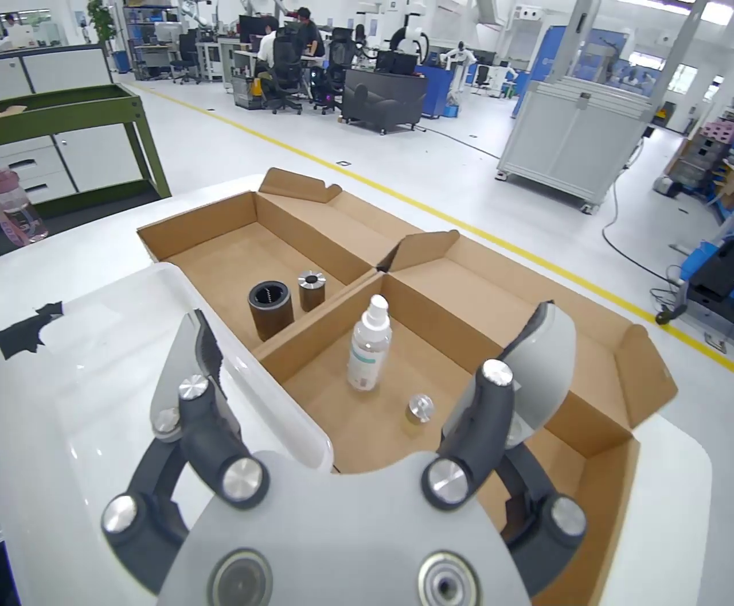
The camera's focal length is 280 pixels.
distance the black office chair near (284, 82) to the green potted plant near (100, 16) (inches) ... 133
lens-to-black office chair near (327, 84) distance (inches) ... 150
